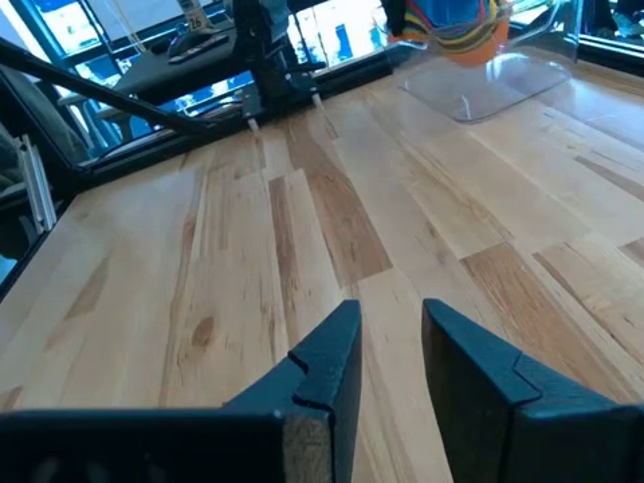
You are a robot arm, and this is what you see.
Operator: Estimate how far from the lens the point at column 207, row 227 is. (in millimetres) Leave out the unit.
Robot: 478
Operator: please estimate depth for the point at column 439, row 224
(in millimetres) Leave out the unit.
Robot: 344
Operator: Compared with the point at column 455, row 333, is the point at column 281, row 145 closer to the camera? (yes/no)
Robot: no
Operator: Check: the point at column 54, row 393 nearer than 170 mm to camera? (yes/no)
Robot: no
